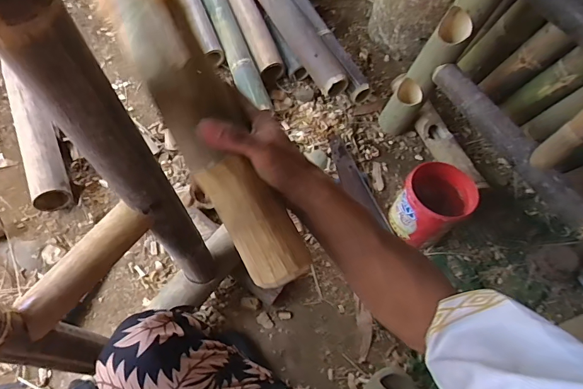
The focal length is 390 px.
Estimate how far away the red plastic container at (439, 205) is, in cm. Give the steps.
Opposite edges: (397, 235), (462, 171)
True size ≈ 20.5 cm
Apparent size = √((462 - 397)² + (235 - 171)²) = 91 px
Distance = focal length × true size / apparent size = 390 × 20.5 / 91 = 87.9 cm
